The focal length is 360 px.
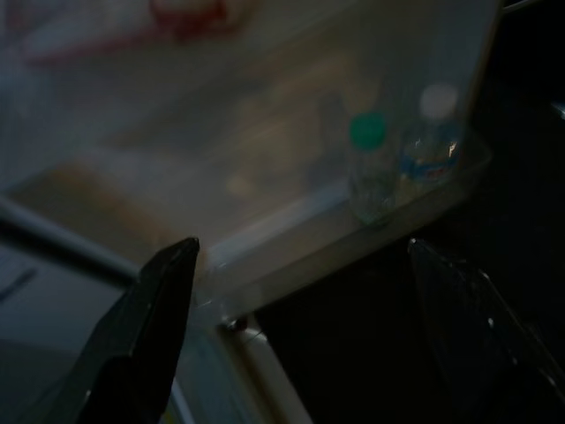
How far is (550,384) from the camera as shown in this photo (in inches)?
2.67

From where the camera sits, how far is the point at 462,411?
81 millimetres

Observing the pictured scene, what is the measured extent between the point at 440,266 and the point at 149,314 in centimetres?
7.0

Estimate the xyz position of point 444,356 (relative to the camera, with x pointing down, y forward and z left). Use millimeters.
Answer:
(37, 91, -40)

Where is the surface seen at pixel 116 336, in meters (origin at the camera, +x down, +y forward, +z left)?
(0.024, 0.070, 0.033)

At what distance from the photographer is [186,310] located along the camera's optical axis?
3.79 inches

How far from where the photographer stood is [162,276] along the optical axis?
0.273 ft

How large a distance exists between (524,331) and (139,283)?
0.083 meters

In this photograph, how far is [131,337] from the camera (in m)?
0.068

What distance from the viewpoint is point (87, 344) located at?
0.070m

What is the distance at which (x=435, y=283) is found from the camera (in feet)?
0.310

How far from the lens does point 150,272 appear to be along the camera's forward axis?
8.6cm

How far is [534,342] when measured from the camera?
0.221ft

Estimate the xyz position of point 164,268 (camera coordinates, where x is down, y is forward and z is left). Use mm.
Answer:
(14, 86, 29)
